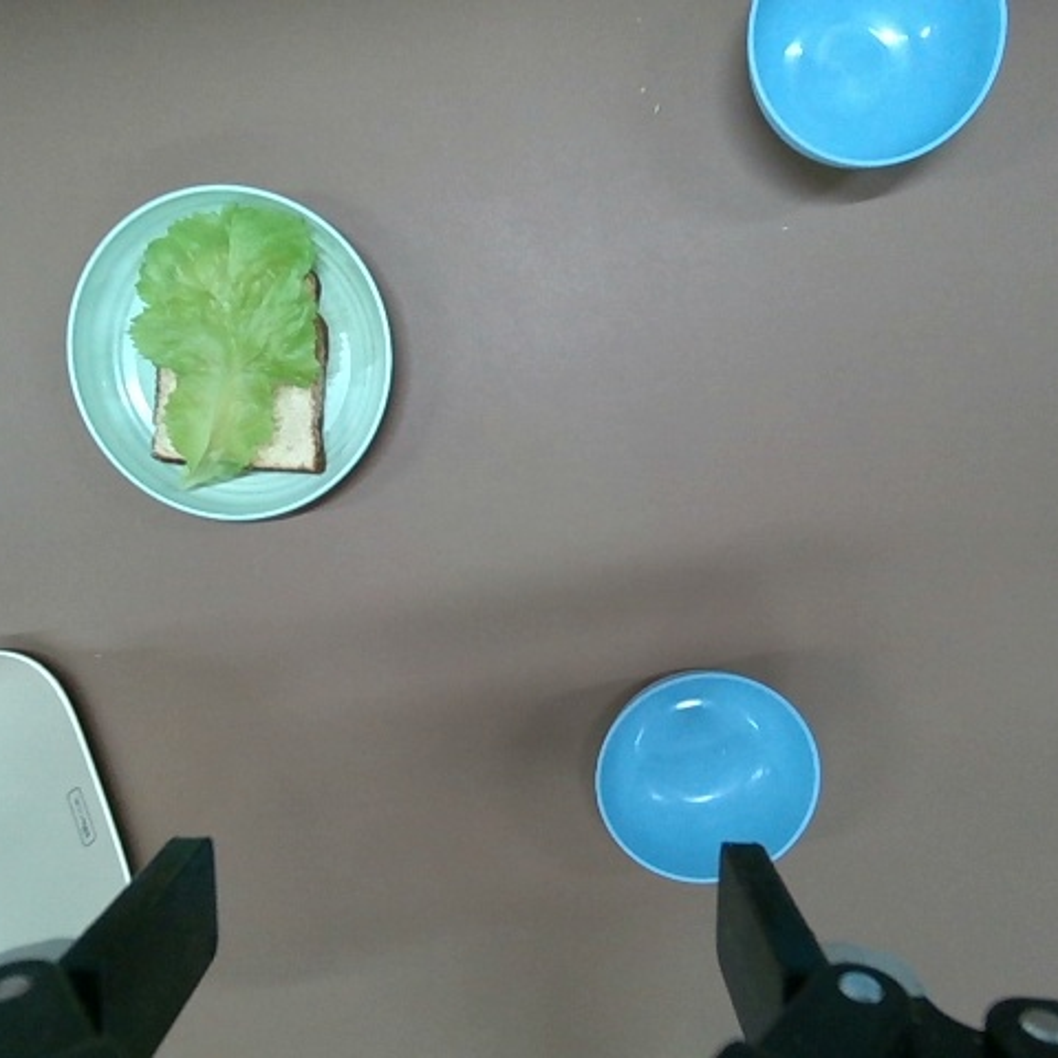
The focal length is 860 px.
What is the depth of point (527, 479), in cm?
54.4
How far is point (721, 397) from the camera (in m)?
0.531
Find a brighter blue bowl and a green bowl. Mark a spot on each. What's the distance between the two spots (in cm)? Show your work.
Brighter blue bowl: pixel (862, 82), depth ≈ 49.6 cm
Green bowl: pixel (113, 380), depth ≈ 52.4 cm
Gap across the image ≈ 48.2 cm
Depth gap = 52.4 − 49.6 = 2.8 cm
Distance = √(gap across the image² + depth gap²) = √(48.2² + 2.8²) = 48.3 cm
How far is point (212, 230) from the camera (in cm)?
50.3
